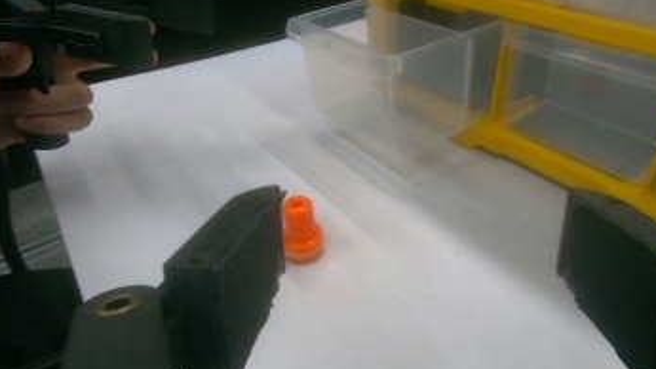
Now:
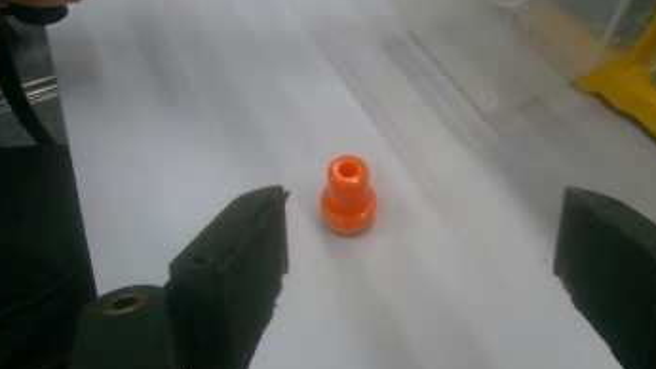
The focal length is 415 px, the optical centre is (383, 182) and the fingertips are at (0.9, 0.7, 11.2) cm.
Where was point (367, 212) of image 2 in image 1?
[317, 241]
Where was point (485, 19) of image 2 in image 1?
[385, 111]
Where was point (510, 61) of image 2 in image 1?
[400, 129]
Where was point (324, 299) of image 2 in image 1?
[290, 310]
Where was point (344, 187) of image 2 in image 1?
[297, 217]
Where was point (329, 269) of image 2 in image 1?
[292, 290]
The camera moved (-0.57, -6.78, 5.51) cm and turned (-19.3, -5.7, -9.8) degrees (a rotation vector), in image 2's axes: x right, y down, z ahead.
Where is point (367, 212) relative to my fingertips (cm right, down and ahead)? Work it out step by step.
Same point in image 1: (317, 241)
Lens distortion: small
With the camera's turn undone = (317, 241) rotated by (19.3, 5.7, 9.8) degrees = (361, 92)
Shift in y = 92 − 212 = -120 px
Pixels from centre = 92 − 182 = -90 px
Depth = (focal length × move down − pixels from centre × move ahead) ÷ shift = (415 × (-6.78) − (-90) × 5.51) ÷ (-120) = (-2813.7 − (-495.9)) ÷ (-120) = -2317.8 ÷ (-120) = 19.3 cm
Right of the camera = (x − centre x) × depth ÷ focal length = (367 − 383) × 19.3 ÷ 415 = -0.7 cm
Down from the camera = (y − centre y) × depth ÷ focal length = (212 − 182) × 19.3 ÷ 415 = 1.4 cm
From the fingertips = (right, down, depth) − fingertips = (-0.7, 1.4, 19.3) − (0.9, 0.7, 11.2) = (-1.6, 0.7, 8.1) cm
Is that point where the fingertips would close? no
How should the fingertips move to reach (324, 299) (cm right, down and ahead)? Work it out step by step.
Same point in image 1: (290, 310)
Lens distortion: small
With the camera's turn undone = (290, 310) rotated by (19.3, 5.7, 9.8) degrees = (328, 153)
Shift in y = 153 − 299 = -146 px
Pixels from centre = 153 − 182 = -29 px
Depth = (focal length × move down − pixels from centre × move ahead) ÷ shift = (415 × (-6.78) − (-29) × 5.51) ÷ (-146) = (-2813.7 − (-159.79)) ÷ (-146) = -2653.91 ÷ (-146) = 18.2 cm
Right of the camera = (x − centre x) × depth ÷ focal length = (324 − 383) × 18.2 ÷ 415 = -2.6 cm
Down from the camera = (y − centre y) × depth ÷ focal length = (299 − 182) × 18.2 ÷ 415 = 5.1 cm
From the fingertips = (right, down, depth) − fingertips = (-2.6, 5.1, 18.2) − (0.9, 0.7, 11.2) = (-3.5, 4.4, 7.0) cm
Is that point where the fingertips would close? no
